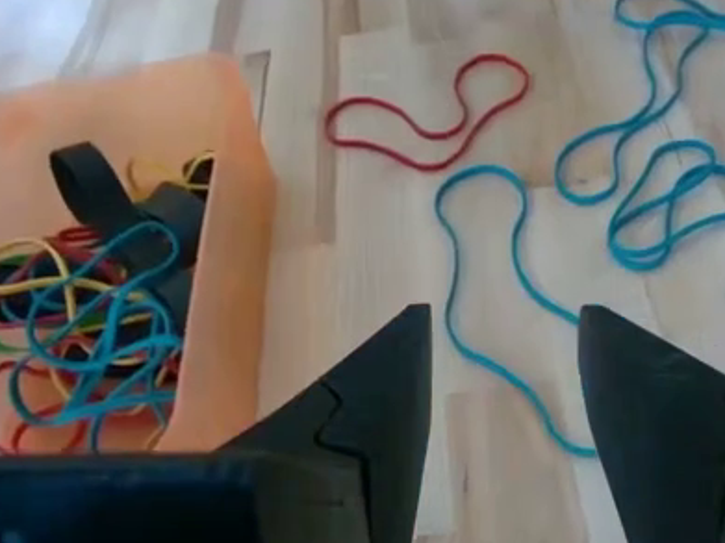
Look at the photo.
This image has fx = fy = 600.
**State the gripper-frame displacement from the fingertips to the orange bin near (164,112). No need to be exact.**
148 millimeters left / 9 millimeters up / 188 millimeters forward

